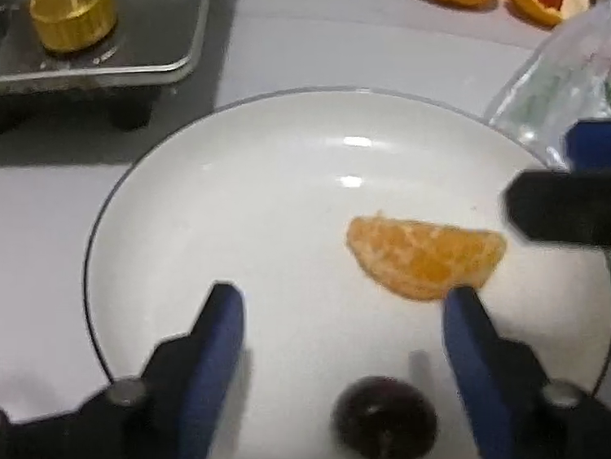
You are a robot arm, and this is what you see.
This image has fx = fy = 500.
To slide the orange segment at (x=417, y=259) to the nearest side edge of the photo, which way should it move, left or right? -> right
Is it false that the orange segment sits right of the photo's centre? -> no
